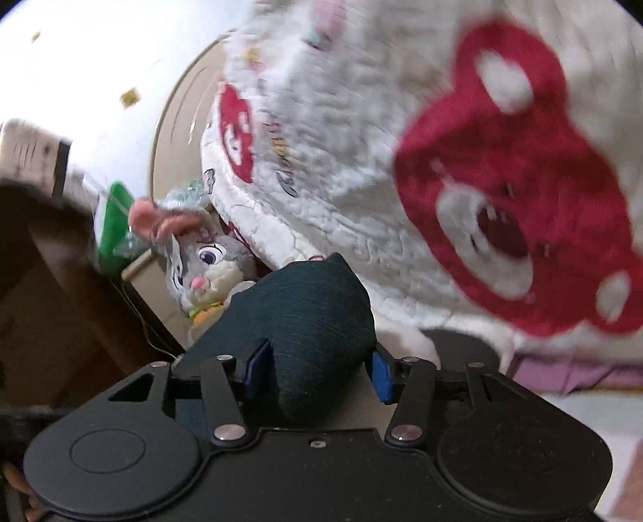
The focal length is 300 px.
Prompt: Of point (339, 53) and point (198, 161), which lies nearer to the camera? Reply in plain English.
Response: Weighing point (339, 53) against point (198, 161) for camera distance, the nearer is point (339, 53).

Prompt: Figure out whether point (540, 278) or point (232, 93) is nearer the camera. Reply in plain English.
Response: Of the two, point (232, 93) and point (540, 278), the one nearest the camera is point (540, 278).

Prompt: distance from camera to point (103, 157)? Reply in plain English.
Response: Measured from the camera, point (103, 157) is 86 centimetres away.

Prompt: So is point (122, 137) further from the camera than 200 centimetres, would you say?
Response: No.

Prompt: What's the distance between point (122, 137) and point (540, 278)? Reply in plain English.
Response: A string stretched from point (122, 137) to point (540, 278) would measure 126 centimetres.

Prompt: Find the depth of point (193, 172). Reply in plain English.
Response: Point (193, 172) sits 92 centimetres from the camera.

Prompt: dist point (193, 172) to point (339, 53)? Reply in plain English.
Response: The 3D distance between point (193, 172) and point (339, 53) comes to 85 centimetres.

